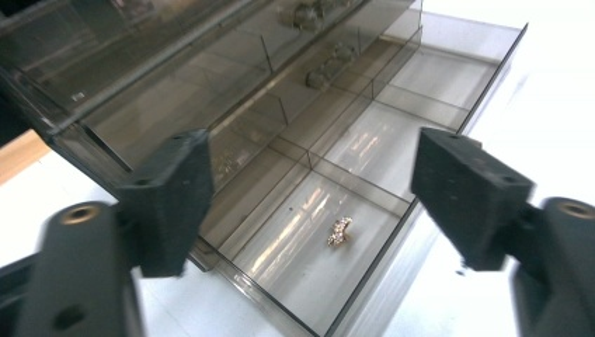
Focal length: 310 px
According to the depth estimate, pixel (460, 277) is 0.139 meters from the camera.
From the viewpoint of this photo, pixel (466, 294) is 0.134 meters away.
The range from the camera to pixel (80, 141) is 0.089 meters.
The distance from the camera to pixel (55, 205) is 0.213 meters.
